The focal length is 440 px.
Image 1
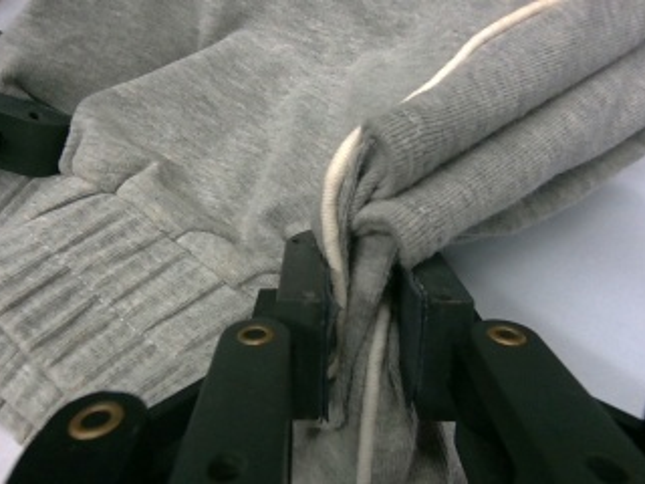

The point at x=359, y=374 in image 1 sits 8 cm from the camera.
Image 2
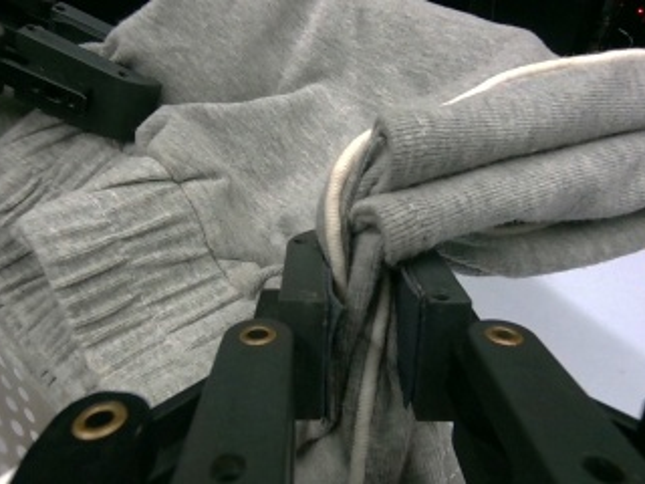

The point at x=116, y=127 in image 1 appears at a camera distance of 13 cm.
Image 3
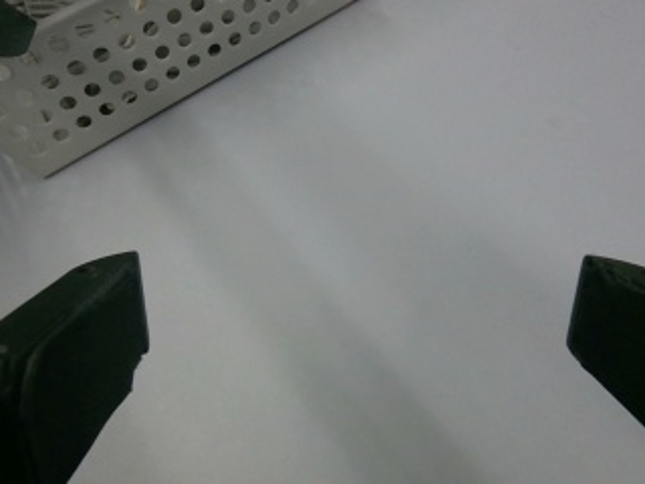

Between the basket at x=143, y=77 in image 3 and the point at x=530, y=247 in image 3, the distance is 23 cm.
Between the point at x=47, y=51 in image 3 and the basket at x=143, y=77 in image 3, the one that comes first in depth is the point at x=47, y=51 in image 3.
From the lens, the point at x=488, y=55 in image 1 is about 8 cm away.
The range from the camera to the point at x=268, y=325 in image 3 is 21 cm.
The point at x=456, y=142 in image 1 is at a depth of 7 cm.
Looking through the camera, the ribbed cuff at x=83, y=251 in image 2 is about 10 cm away.
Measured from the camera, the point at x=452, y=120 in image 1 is 7 cm away.
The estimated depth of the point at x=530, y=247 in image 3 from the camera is 21 cm.
